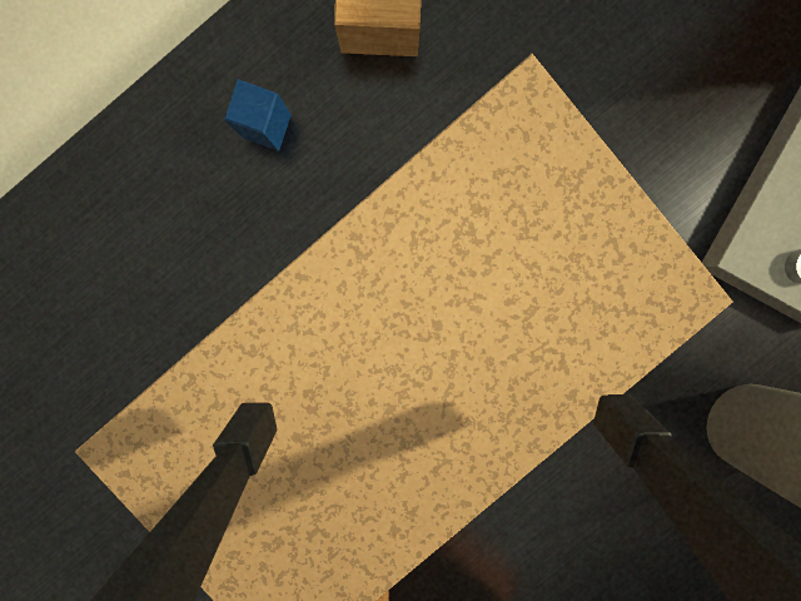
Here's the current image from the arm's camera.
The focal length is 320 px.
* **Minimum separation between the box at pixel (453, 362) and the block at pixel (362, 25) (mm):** 73 millimetres
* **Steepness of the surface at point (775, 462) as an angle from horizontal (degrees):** 86°
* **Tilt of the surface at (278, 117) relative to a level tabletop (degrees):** 90°
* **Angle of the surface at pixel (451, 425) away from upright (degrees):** 90°
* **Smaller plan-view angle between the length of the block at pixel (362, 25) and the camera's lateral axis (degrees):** 2°
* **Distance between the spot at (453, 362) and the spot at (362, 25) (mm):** 200 millimetres
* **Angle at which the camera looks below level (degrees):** 88°
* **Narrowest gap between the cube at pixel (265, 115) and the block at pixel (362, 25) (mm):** 52 millimetres
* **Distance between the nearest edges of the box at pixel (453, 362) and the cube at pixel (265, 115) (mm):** 86 millimetres
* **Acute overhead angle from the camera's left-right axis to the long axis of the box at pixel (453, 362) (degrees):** 41°
